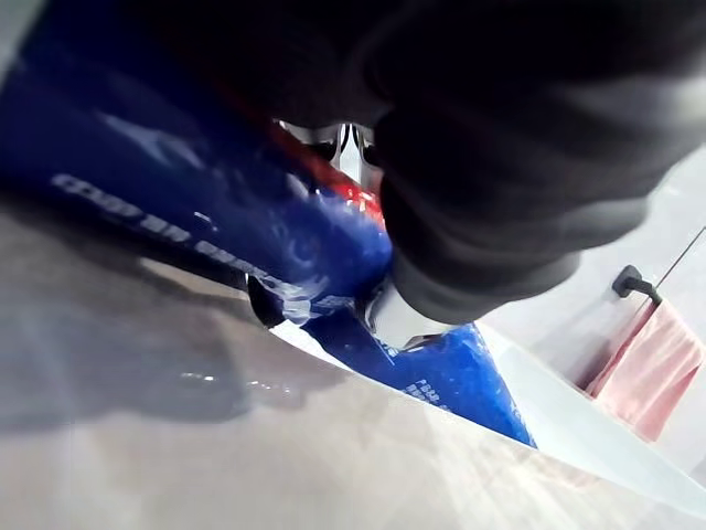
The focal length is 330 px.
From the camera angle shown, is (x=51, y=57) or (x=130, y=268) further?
(x=130, y=268)

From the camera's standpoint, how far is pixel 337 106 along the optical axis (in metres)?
0.07

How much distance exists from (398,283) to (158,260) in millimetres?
66

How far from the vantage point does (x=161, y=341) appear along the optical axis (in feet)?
0.26

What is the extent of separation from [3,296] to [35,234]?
0.02m

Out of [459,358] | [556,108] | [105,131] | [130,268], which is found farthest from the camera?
[459,358]

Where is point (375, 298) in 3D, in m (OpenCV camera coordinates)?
(0.004, 0.006, 0.100)

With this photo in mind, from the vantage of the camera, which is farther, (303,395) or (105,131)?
(303,395)

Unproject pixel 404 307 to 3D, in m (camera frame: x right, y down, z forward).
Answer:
(0.012, 0.008, 0.090)

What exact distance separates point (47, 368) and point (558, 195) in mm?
94

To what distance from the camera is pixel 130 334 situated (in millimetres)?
76

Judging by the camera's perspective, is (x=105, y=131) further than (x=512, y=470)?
No

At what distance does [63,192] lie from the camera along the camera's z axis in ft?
0.22

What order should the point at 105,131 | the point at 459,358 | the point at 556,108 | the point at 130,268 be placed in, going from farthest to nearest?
the point at 459,358
the point at 130,268
the point at 105,131
the point at 556,108

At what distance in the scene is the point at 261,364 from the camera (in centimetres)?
9.5

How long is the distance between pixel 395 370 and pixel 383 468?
0.094 ft

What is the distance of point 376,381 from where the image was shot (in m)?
0.11

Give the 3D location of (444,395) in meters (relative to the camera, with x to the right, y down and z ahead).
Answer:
(0.027, 0.039, 0.108)

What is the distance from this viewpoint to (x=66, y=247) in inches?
3.07

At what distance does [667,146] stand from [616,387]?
0.85m

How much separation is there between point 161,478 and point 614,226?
0.297 feet

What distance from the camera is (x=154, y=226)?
7.5 cm

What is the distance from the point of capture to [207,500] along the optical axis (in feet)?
0.21
